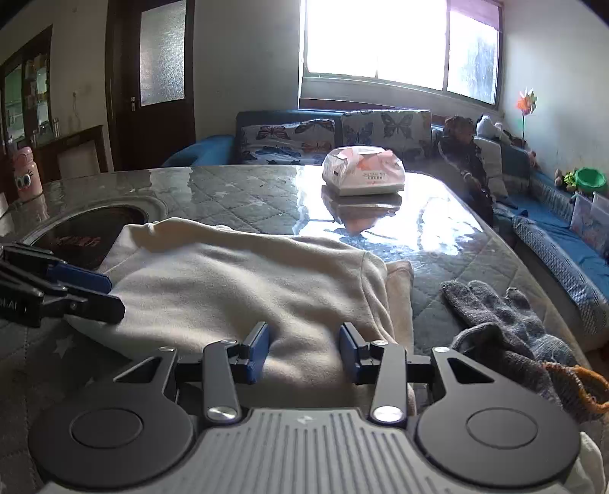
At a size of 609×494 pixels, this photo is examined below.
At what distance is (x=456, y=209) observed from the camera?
0.402m

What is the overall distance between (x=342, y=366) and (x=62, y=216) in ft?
1.756

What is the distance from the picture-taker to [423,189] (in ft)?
1.545

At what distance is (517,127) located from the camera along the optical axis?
1863 mm

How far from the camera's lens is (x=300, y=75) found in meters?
1.659

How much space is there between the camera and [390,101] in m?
2.179

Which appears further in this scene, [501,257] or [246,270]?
[501,257]

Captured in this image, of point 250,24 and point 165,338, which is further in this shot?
point 250,24

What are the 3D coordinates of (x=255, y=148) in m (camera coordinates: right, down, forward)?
(-0.302, -0.705, 1.624)

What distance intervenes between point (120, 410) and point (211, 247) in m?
0.201

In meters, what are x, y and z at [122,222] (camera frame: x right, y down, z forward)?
(-0.261, -0.059, 0.344)

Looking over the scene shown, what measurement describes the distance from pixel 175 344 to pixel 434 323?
0.182 metres

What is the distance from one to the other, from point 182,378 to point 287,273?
135mm

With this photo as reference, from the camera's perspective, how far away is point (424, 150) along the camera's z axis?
160.4cm

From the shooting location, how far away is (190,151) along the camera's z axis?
1300 mm

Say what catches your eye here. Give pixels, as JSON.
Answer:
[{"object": "grey gloves", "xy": [506, 323]}]

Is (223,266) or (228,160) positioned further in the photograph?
(228,160)

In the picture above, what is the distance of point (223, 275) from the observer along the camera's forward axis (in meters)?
0.201
